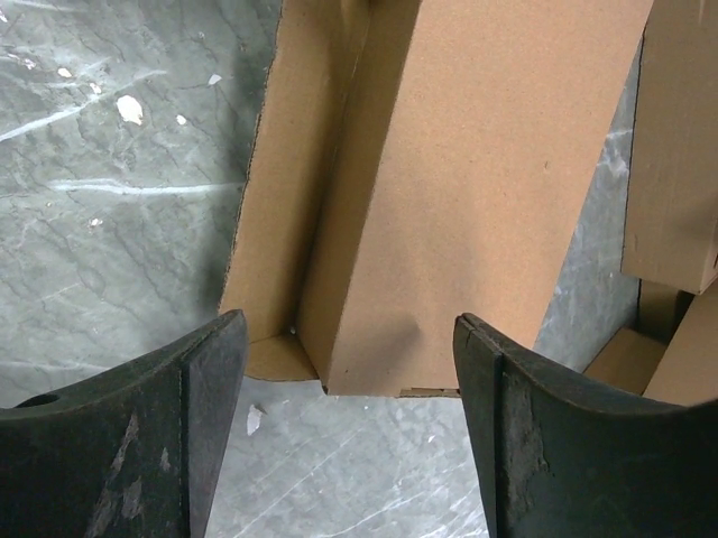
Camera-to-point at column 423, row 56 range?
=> 133mm
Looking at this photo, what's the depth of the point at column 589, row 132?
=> 168mm
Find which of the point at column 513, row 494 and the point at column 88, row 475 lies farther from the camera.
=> the point at column 513, row 494
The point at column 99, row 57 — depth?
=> 128mm
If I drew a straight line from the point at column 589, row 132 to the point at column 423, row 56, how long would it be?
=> 78mm
